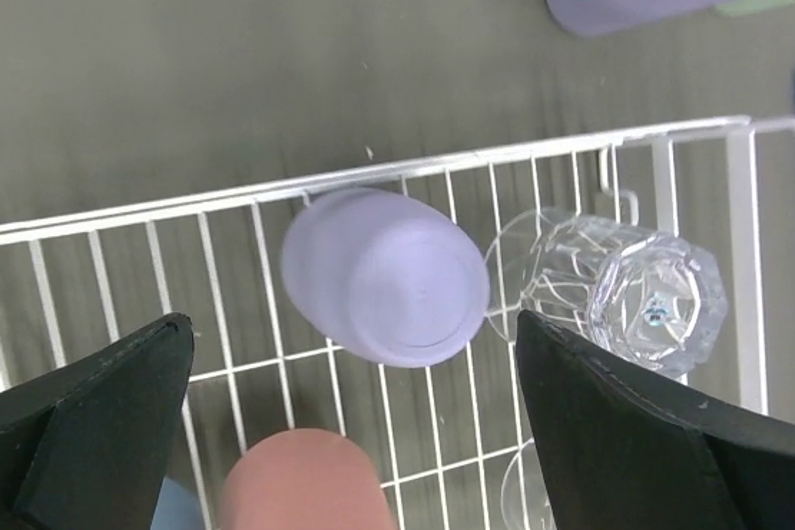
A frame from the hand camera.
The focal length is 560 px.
Input: How much more must the gripper move forward for its fingers to be level with the dish rack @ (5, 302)?
Output: ~91 mm.
Input: Is the dish rack leftward or rightward of the gripper?
Output: Left.
